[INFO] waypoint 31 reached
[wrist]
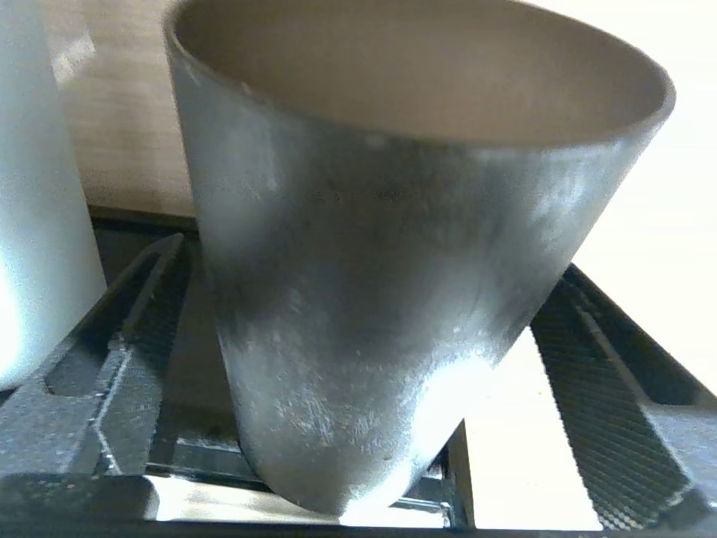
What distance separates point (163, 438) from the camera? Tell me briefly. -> 139 mm or so.
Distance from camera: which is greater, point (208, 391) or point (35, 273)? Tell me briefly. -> Point (208, 391) is further away.
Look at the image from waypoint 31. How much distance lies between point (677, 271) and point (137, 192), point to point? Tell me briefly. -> Looks like 266 mm.
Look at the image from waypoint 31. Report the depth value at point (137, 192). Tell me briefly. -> The camera is 223 mm from point (137, 192).
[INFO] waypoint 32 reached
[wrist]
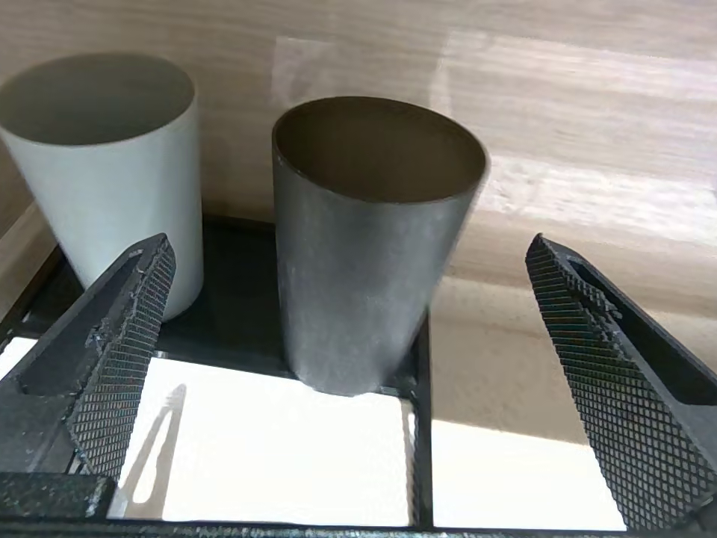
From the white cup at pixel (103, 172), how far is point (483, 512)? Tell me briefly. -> Looks like 257 mm.
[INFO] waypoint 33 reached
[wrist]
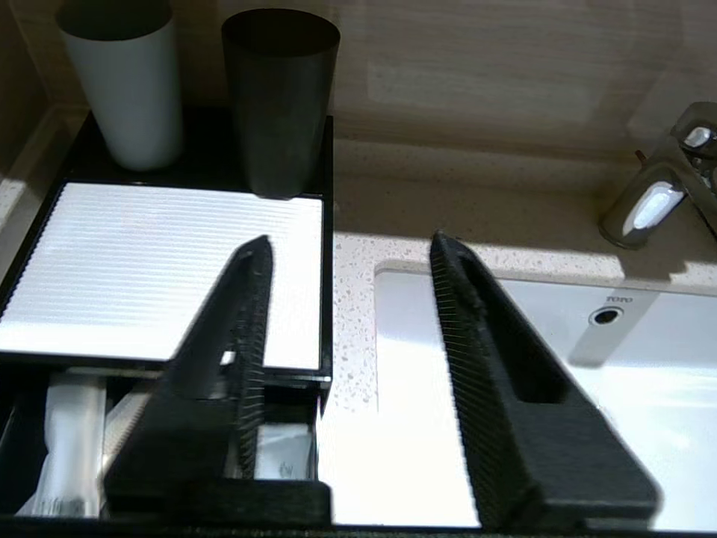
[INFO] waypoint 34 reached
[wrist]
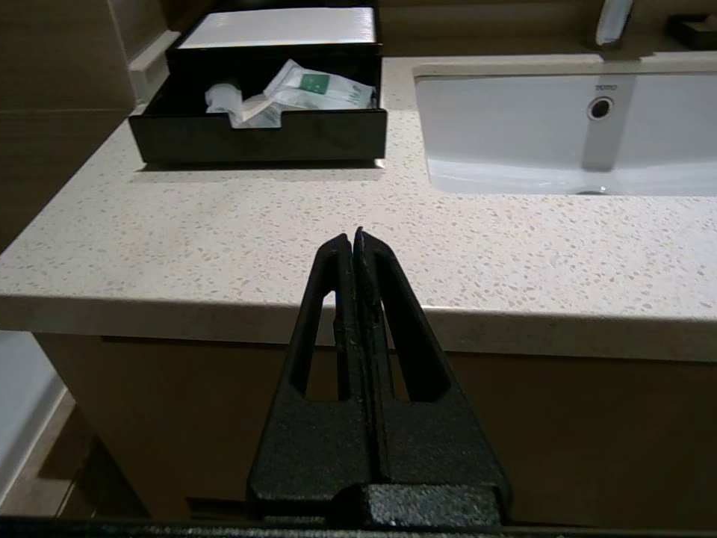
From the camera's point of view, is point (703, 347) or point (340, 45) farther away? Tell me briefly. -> Probably point (340, 45).
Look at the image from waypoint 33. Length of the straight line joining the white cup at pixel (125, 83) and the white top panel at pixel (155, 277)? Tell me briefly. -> They're about 130 mm apart.
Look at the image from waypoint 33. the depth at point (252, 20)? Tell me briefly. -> Estimated at 328 mm.
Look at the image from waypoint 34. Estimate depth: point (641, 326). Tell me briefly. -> 299 mm, roughly.
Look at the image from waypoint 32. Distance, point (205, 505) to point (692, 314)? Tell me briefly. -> It's about 348 mm.
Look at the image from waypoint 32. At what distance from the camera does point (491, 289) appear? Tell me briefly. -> It's roughly 357 mm from the lens.
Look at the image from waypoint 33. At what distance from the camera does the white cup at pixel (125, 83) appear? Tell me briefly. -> 308 mm, roughly.
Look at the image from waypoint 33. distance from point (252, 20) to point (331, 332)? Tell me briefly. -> Roughly 219 mm in a straight line.
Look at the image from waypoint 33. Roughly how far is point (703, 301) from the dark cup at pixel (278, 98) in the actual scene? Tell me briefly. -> Best guess: 440 mm.
